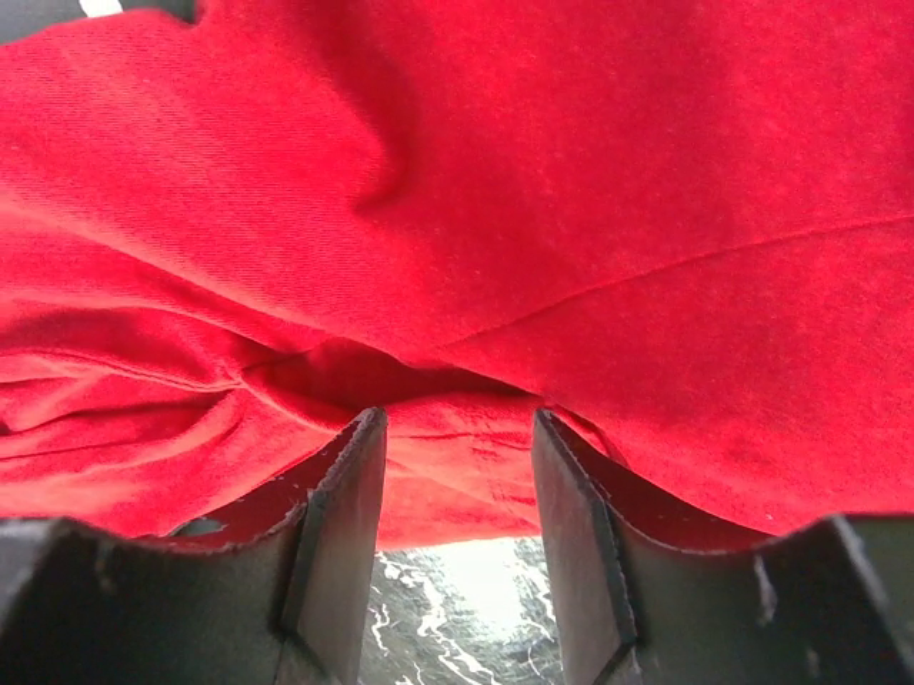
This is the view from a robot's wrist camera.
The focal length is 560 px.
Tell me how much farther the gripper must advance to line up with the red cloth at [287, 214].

4 cm

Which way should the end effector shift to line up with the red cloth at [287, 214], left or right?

left

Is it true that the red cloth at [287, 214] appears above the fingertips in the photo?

yes

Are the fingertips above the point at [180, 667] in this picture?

yes

